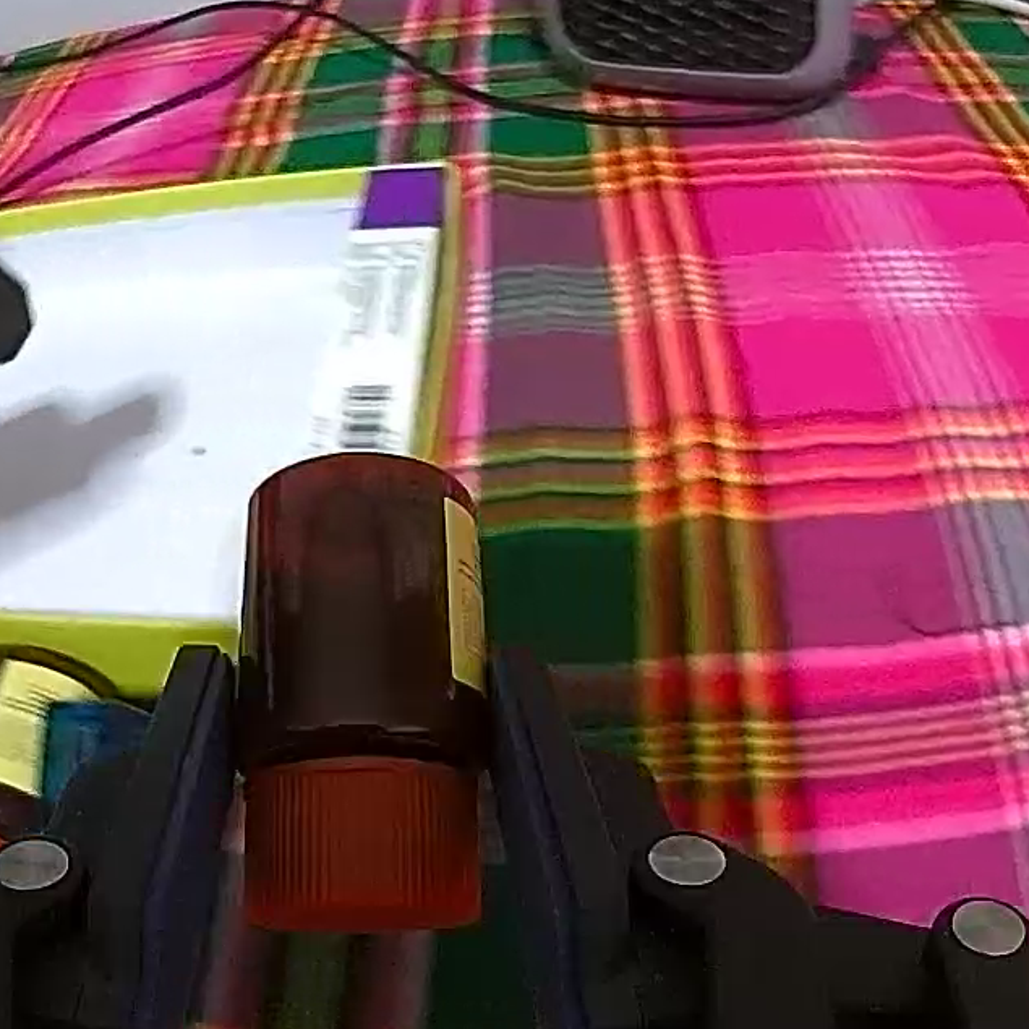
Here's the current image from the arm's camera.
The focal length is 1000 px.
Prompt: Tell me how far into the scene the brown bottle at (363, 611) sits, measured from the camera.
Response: 11.3 cm.

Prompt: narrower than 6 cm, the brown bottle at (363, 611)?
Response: Yes.

